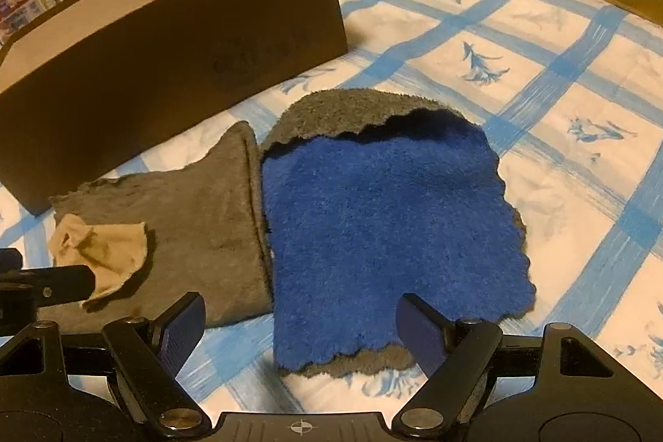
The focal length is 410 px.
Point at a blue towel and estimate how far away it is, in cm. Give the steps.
Location: (391, 209)
Edge pixels: (273, 261), (507, 203)
Size in pixels = sqrt((507 - 273)^2 + (261 - 203)^2) = 241 px
Physical size ≈ 12.8 cm
Distance = focal length * physical size / size in pixels = 410 * 12.8 / 241 = 21.8 cm
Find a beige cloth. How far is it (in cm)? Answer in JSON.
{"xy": [114, 252], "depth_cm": 24.2}
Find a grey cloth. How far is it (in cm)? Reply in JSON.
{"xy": [199, 211], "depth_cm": 25.4}
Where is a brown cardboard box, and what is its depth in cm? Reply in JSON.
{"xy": [220, 16], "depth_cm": 29.4}
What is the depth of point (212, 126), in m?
0.343
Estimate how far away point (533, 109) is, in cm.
26.2
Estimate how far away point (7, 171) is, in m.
0.291
